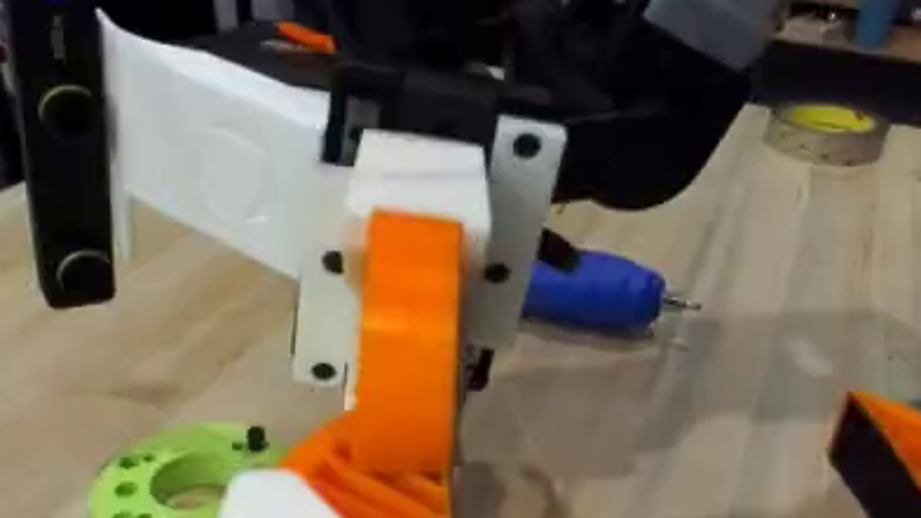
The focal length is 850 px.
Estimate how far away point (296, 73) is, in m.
0.788
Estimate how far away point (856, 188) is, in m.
0.728
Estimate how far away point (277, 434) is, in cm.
44.2
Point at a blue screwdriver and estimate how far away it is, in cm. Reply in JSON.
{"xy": [610, 296], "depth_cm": 50.3}
